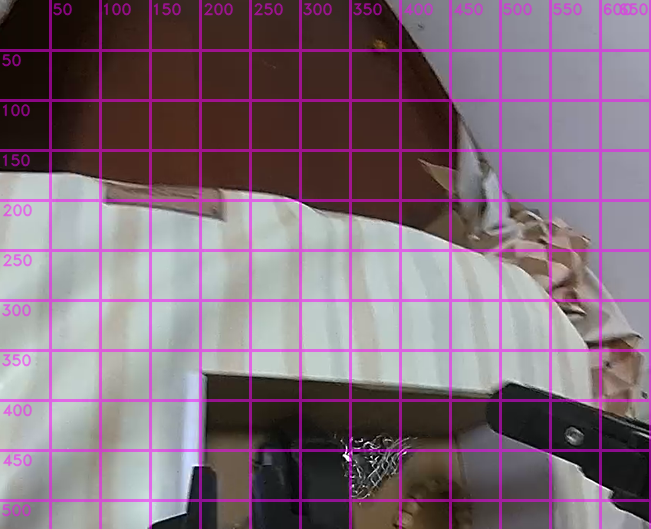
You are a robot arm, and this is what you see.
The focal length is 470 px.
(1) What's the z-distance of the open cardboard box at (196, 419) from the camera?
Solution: 145mm
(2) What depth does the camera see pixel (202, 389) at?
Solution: 152mm
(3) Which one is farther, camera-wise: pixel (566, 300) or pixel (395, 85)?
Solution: pixel (395, 85)
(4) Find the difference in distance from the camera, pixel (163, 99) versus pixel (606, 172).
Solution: 145mm
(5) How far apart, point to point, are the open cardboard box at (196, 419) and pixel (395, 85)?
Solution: 1469mm
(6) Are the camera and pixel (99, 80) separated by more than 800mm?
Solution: yes
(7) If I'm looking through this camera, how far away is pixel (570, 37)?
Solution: 920mm
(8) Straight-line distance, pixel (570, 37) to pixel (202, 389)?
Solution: 1167mm
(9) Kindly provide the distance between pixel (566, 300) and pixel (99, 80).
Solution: 1064mm
